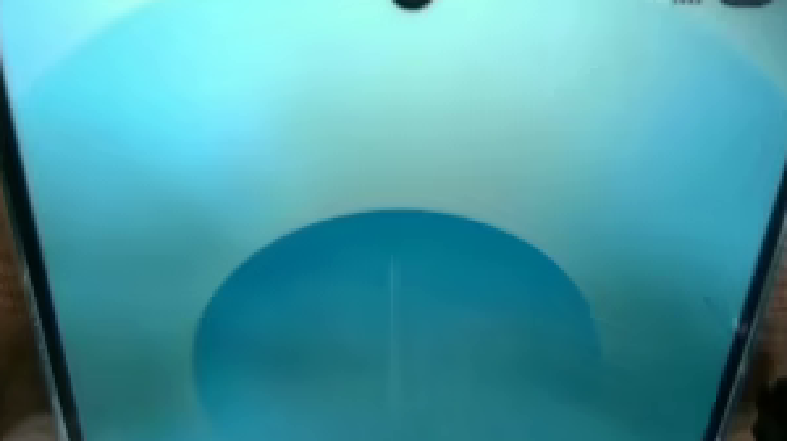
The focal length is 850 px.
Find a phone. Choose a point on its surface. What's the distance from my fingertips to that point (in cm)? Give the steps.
Where the fingertips would meet: at (373, 422), depth ≈ 9.5 cm
Phone: at (407, 145), depth ≈ 7.3 cm
Forward = object depth - fingertip depth = 7.3 - 9.5 = -2.2 cm
Right of the fingertips ≈ 0.3 cm
Down from the fingertips ≈ -3.2 cm
Distance = √(forward² + right² + down²) = √((-2.2)² + 0.3² + (-3.2)²) = 3.9 cm
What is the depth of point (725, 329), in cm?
8.4
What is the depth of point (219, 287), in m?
0.080
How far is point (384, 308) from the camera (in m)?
0.082
